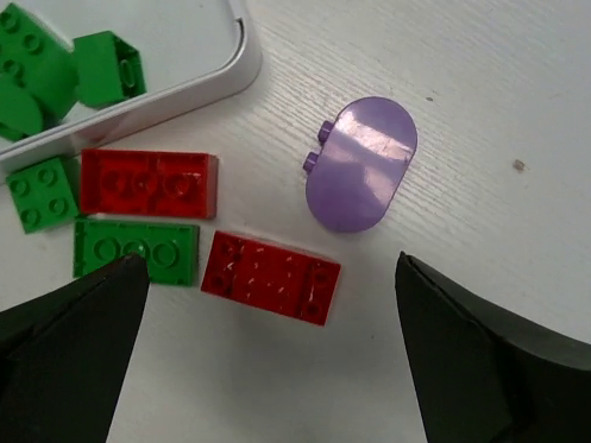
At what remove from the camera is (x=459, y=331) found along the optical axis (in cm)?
9.6

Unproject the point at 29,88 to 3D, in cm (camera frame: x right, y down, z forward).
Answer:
(-12.9, -6.5, 22.2)

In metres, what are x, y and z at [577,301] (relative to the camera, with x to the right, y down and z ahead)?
(0.142, 0.040, 0.235)

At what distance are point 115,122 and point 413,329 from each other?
16.2 centimetres

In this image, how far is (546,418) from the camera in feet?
0.211

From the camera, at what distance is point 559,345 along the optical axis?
3.17 inches

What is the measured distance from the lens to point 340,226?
8.27 inches

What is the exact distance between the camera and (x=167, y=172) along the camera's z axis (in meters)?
0.226

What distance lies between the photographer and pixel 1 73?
220 millimetres

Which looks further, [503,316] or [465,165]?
[465,165]

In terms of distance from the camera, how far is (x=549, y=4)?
0.225m

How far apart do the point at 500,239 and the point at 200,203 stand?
0.151 m

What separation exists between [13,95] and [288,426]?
0.215 m

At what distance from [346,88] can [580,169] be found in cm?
12.3

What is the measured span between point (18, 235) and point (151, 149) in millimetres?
91

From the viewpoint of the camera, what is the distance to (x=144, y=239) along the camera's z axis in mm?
242

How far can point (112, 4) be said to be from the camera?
0.776ft

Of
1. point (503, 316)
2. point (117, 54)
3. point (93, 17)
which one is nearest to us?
point (503, 316)

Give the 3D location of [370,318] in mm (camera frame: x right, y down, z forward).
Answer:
(39, 51, 243)

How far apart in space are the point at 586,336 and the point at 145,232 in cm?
23.1

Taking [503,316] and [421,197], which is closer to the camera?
[503,316]

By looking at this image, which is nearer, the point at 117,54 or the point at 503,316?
the point at 503,316

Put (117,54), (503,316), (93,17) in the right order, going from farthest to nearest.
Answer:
(93,17) → (117,54) → (503,316)
